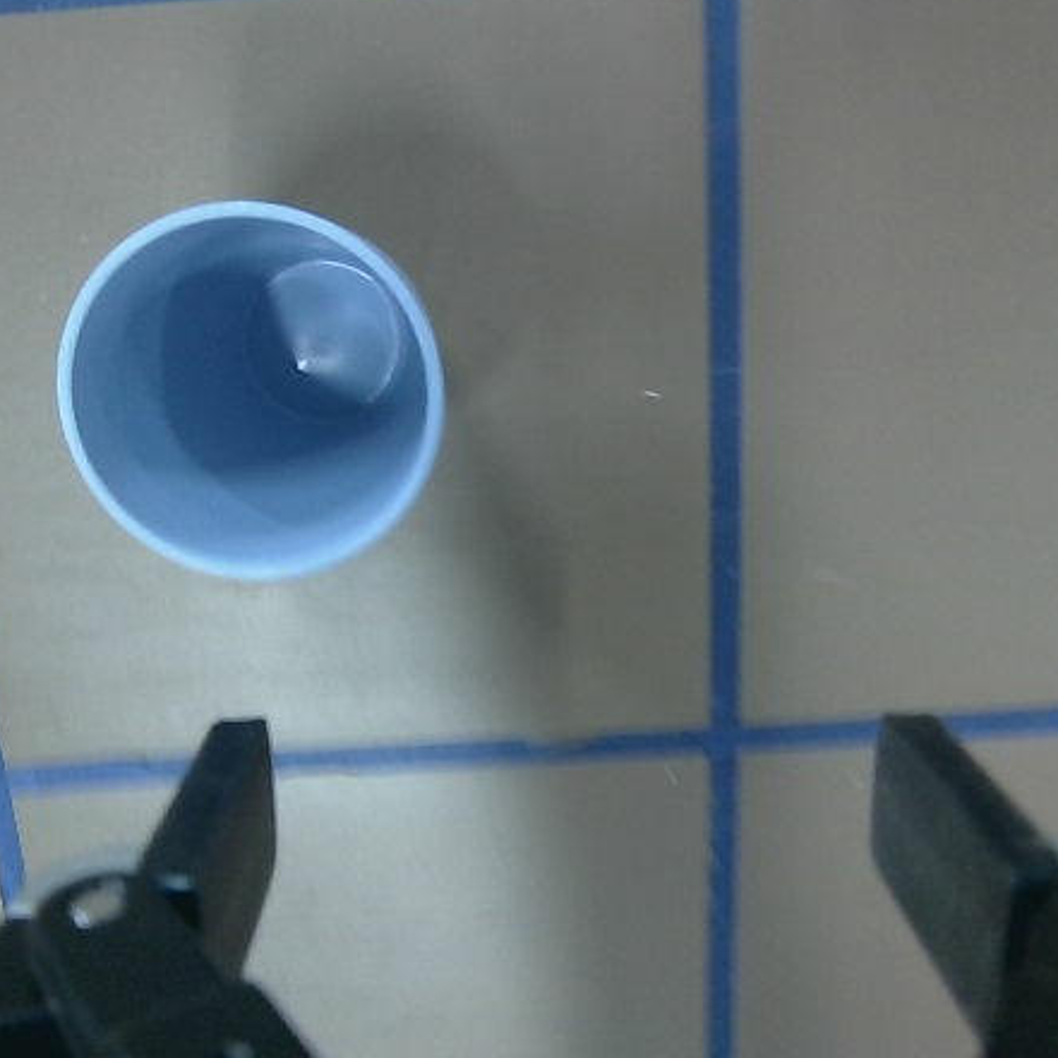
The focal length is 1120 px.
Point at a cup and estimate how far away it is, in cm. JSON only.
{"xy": [250, 392], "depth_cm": 32.4}
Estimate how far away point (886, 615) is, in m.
0.351
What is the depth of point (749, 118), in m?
0.315
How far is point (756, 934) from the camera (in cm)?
37.9
